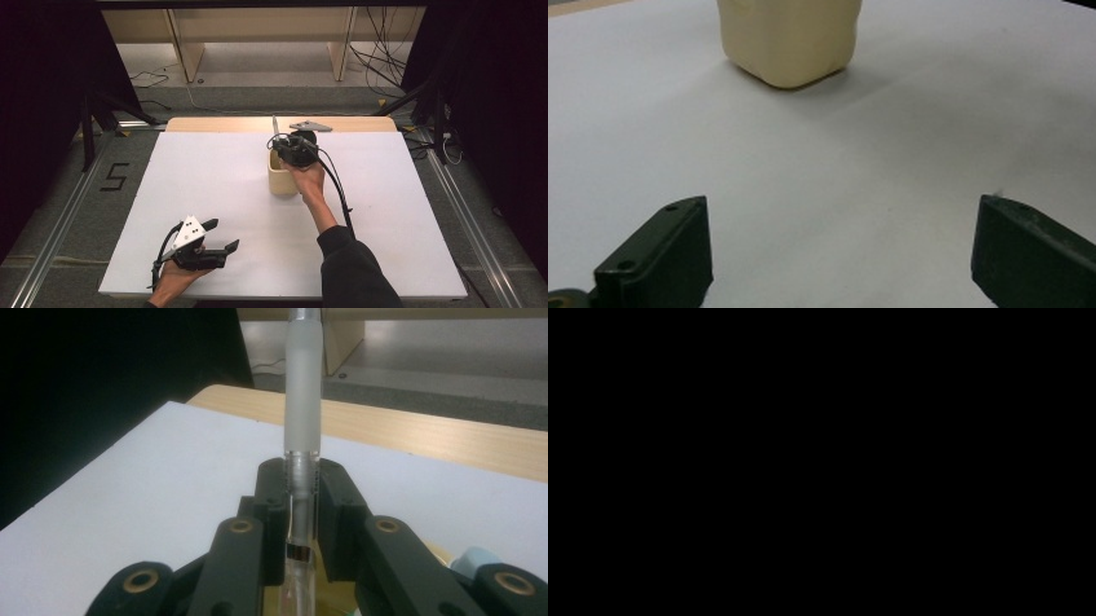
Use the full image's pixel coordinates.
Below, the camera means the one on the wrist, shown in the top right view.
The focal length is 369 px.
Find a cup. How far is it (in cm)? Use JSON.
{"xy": [790, 33], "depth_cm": 22.9}
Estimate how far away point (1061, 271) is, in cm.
7.2
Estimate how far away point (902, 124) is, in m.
0.249
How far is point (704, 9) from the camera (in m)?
0.373
